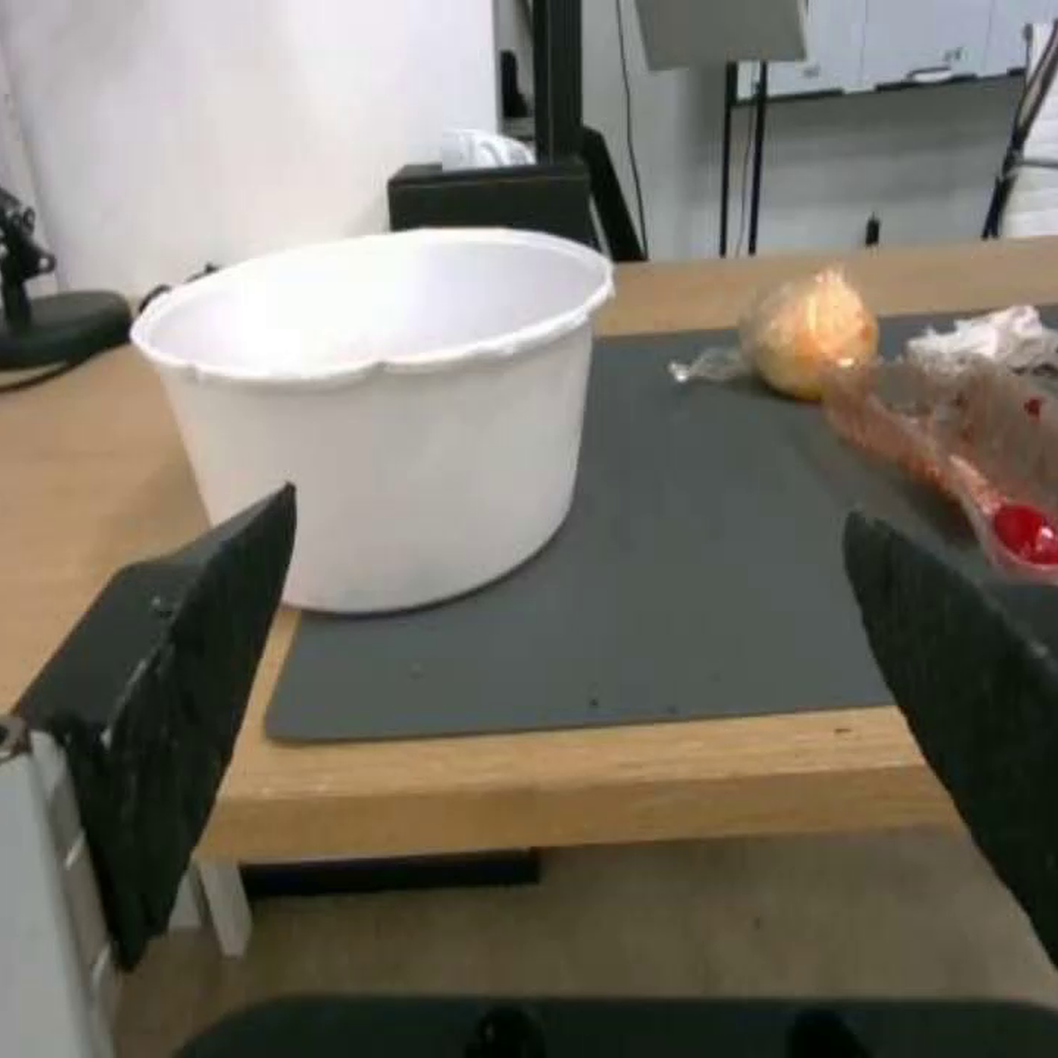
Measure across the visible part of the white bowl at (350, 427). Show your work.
True size ≈ 18.0 cm
Edges: (188, 454), (584, 390)
Apparent size = √((584 - 188)² + (454 - 390)²) = 401 px
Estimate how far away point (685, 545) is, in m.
0.355
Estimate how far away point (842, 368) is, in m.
0.438
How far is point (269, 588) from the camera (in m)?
0.117
